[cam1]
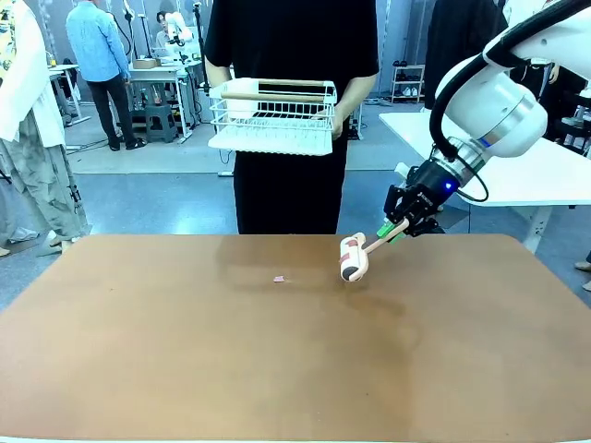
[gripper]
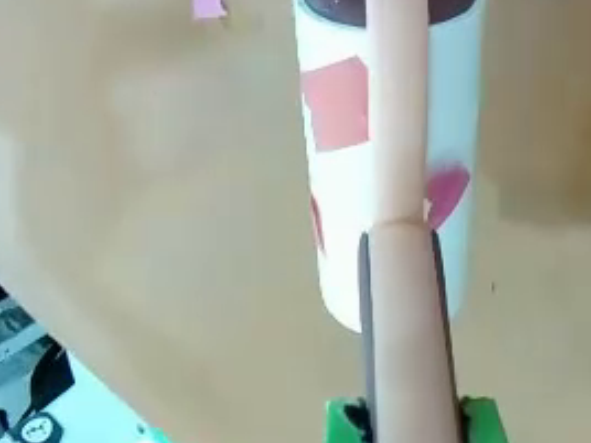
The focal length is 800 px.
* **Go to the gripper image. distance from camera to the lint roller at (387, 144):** 0.161 m
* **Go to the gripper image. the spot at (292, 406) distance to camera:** 0.455 m
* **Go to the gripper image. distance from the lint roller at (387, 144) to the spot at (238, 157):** 0.241 m
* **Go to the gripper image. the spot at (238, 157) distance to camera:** 0.397 m
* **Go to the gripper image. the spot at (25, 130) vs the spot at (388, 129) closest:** The spot at (388, 129)
